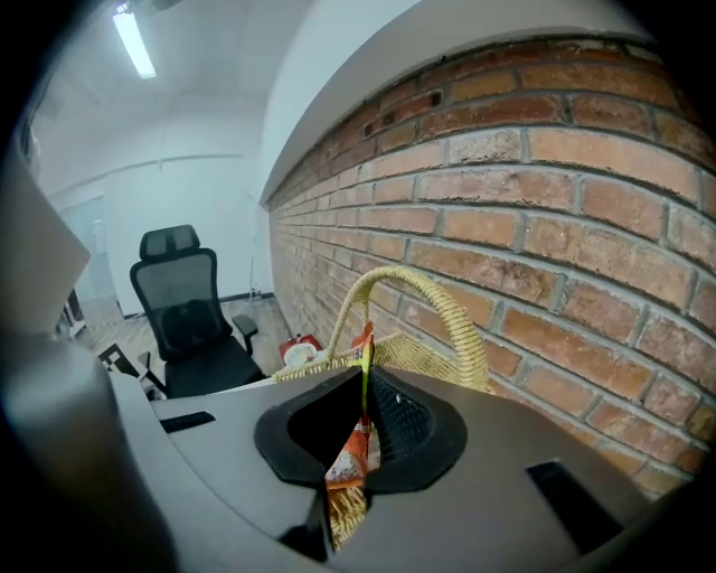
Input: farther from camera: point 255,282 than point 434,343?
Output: yes
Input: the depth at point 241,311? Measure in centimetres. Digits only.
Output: 200.3
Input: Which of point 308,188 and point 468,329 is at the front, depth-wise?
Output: point 468,329
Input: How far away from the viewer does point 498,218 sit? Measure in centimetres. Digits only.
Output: 18.0
